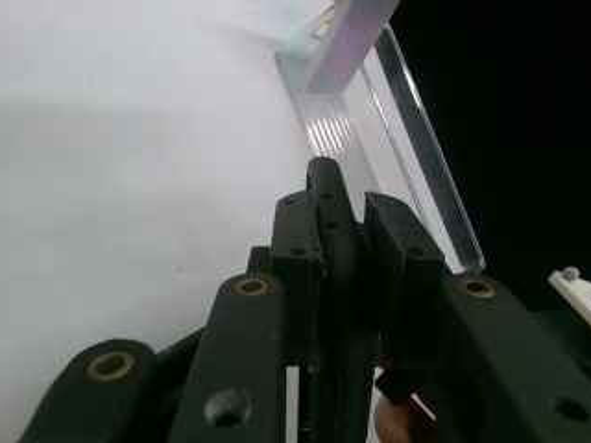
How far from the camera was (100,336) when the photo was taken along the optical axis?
18.3 centimetres

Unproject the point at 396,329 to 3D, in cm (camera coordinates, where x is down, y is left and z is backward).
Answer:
(2.2, -2.0, -8.0)

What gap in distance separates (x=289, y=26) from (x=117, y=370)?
0.387 m

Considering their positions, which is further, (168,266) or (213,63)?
(213,63)

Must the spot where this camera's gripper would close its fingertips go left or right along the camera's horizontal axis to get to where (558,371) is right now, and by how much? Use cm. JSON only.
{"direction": "right", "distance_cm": 2.4}

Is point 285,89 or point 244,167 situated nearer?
point 244,167

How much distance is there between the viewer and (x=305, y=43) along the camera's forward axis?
0.342 m

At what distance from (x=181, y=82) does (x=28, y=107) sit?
99 mm

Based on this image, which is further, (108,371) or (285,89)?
(285,89)

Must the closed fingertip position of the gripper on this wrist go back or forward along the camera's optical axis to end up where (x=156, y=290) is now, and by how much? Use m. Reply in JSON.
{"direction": "forward", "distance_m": 0.098}

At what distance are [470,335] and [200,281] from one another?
0.189 metres

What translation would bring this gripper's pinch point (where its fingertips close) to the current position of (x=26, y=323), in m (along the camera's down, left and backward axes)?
(0.040, 0.121, -0.052)

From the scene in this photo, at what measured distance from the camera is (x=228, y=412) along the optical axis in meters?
0.050

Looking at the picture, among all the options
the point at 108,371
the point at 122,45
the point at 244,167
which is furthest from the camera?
the point at 244,167

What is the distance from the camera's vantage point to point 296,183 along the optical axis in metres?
0.323

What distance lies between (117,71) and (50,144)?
0.065 metres

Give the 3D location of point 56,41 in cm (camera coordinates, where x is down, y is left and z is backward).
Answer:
(-9.5, 12.5, -21.0)

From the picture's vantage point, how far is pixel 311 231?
9.0cm

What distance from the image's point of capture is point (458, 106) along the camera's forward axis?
0.902 metres

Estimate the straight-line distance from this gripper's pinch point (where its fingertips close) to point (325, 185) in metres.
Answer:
0.019

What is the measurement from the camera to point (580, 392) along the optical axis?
0.161 feet

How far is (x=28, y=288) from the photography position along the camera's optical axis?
0.552 feet

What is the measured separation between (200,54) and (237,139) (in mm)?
66

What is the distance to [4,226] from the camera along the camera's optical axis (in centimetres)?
16.8

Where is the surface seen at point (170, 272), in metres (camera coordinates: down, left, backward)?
(0.028, 0.068, -0.218)

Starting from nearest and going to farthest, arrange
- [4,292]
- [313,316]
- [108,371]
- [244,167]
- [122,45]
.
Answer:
[108,371], [313,316], [4,292], [122,45], [244,167]

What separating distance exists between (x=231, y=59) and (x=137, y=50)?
0.082 meters
